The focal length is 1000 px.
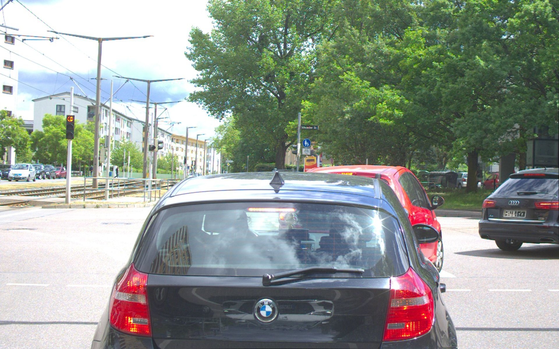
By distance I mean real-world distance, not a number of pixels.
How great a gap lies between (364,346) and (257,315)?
464 mm

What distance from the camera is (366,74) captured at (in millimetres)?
51765

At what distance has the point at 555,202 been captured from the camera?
15771 millimetres

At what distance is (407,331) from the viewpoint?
4258 millimetres

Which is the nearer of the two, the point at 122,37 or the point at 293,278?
the point at 293,278

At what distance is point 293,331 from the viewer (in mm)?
4064

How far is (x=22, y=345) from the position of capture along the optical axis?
801 centimetres

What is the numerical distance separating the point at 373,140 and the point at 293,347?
154 ft

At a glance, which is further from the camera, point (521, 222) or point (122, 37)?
point (122, 37)

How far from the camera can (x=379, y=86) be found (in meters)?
50.8

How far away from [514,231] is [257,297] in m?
12.7

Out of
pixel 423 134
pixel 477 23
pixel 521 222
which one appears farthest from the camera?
pixel 423 134

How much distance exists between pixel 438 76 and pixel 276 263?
4020 centimetres

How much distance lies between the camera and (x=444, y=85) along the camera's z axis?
1717 inches

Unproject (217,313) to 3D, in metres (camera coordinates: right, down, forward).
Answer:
(-0.25, 0.59, 4.11)

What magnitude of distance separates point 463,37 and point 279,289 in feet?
139

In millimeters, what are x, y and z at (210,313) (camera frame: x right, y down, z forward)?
(-277, 584, 4101)

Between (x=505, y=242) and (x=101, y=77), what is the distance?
49.2 meters

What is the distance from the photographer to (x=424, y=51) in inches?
1815

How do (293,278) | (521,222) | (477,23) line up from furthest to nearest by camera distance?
(477,23) → (521,222) → (293,278)

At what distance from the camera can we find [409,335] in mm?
4136

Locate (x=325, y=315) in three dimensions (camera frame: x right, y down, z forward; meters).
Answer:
(0.20, 0.59, 4.09)

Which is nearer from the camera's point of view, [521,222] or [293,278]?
[293,278]
